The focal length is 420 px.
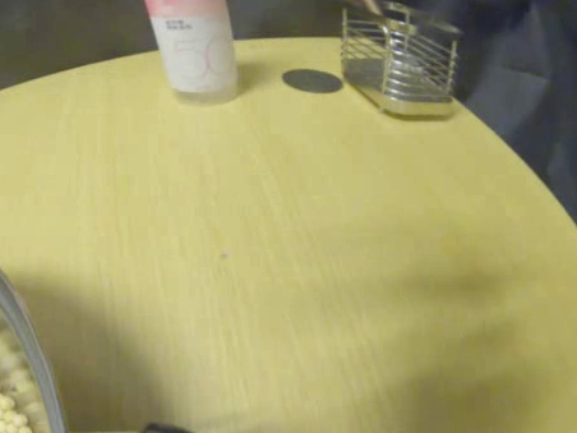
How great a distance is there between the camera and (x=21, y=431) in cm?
12.9

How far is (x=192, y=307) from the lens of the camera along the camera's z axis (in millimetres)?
195

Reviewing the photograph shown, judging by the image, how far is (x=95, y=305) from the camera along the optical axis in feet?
0.622

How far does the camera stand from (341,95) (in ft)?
1.227

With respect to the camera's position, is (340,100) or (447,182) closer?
(447,182)

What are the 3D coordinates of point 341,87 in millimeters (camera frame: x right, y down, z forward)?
(61, -144, 388)

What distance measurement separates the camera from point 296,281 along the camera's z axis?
0.696ft

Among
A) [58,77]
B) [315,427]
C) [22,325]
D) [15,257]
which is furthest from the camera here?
[58,77]

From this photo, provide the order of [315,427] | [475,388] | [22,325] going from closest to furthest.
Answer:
[22,325], [315,427], [475,388]

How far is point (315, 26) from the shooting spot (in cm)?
49.2

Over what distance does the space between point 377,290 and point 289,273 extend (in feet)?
0.159

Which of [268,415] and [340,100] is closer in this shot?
[268,415]

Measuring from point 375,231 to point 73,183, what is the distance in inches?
8.12

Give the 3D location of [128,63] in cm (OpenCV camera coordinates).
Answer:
(-16.4, -21.4, 43.1)

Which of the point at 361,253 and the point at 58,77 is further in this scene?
the point at 58,77

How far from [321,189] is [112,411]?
193 mm

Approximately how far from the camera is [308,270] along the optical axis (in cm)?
21.9

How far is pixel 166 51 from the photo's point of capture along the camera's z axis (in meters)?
0.311

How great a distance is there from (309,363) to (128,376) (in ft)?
0.281

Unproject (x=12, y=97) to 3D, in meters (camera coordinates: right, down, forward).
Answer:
(-0.296, -0.181, 0.387)

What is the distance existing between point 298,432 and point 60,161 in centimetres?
27.4

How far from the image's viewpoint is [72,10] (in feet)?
1.225

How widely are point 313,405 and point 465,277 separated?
0.126m
